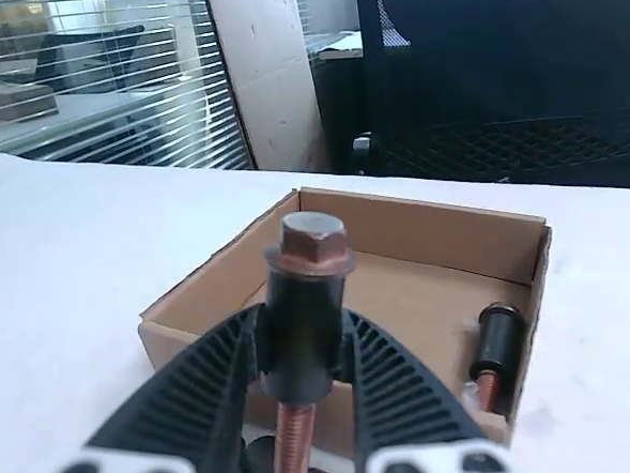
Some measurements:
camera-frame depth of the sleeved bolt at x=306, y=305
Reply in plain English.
The sleeved bolt at x=306, y=305 is at a depth of 11.5 centimetres.

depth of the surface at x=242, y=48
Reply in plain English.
The surface at x=242, y=48 is at a depth of 92.1 centimetres.

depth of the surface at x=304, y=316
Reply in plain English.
The surface at x=304, y=316 is at a depth of 11.6 centimetres.

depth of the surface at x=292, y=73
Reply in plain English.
The surface at x=292, y=73 is at a depth of 106.6 centimetres.

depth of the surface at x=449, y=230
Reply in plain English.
The surface at x=449, y=230 is at a depth of 29.3 centimetres.

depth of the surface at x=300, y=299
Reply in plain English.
The surface at x=300, y=299 is at a depth of 11.4 centimetres.

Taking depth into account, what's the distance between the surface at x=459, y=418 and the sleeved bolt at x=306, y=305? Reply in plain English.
The surface at x=459, y=418 and the sleeved bolt at x=306, y=305 are 4.3 centimetres apart.

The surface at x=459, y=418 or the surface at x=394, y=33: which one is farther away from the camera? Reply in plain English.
Ranking the surface at x=459, y=418 and the surface at x=394, y=33 by depth, the farther comes out as the surface at x=394, y=33.

